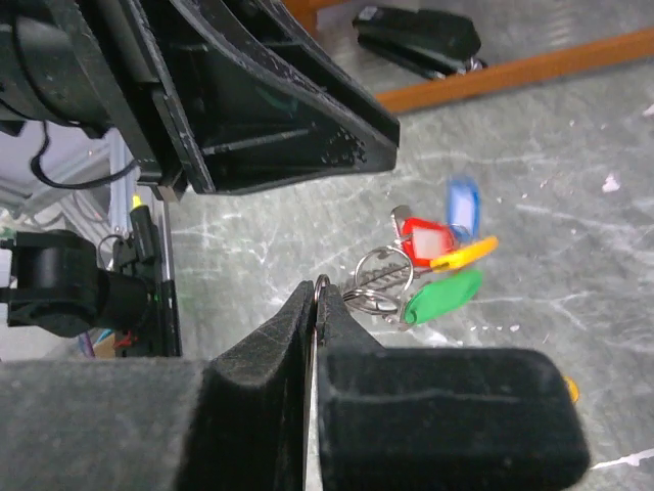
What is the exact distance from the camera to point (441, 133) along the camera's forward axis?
0.386m

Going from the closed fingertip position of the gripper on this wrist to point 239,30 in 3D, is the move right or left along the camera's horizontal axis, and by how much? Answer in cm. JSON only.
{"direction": "left", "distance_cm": 2.8}

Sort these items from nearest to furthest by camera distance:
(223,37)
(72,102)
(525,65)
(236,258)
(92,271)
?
(223,37)
(72,102)
(525,65)
(92,271)
(236,258)

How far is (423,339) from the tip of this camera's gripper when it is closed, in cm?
21.3

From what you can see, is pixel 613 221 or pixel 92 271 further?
pixel 92 271

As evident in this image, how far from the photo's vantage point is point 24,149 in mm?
605

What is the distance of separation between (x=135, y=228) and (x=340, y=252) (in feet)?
0.878

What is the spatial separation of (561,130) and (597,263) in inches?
4.67

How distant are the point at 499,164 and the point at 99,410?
372 mm

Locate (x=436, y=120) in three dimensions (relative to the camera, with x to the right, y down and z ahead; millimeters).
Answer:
(100, -120, 392)

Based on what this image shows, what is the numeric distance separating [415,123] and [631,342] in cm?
25.9

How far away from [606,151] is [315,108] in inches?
11.32

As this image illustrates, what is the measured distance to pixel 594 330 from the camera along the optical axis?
0.953 feet

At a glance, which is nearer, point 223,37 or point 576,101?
point 223,37

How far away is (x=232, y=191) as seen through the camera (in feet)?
0.559

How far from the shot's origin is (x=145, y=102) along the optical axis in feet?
0.468

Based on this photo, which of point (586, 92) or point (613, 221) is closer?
point (613, 221)

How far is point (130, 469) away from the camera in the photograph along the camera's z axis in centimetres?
2.9

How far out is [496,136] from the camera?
0.363 meters

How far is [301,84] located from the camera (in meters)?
0.143

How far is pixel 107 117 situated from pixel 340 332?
0.135 m

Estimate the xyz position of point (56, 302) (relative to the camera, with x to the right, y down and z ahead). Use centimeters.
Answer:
(-24.2, 5.2, 34.6)

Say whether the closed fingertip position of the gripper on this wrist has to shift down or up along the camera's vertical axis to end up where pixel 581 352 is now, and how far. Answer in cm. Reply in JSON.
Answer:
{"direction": "down", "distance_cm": 6.3}

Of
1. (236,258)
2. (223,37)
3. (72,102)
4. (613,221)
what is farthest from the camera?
(236,258)

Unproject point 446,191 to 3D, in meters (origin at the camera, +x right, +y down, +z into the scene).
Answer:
(0.102, -0.046, 0.367)

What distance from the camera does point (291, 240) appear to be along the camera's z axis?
42.0 centimetres

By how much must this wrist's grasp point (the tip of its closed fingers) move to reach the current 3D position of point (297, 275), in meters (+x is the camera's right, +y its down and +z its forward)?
(-0.034, 0.016, 0.255)
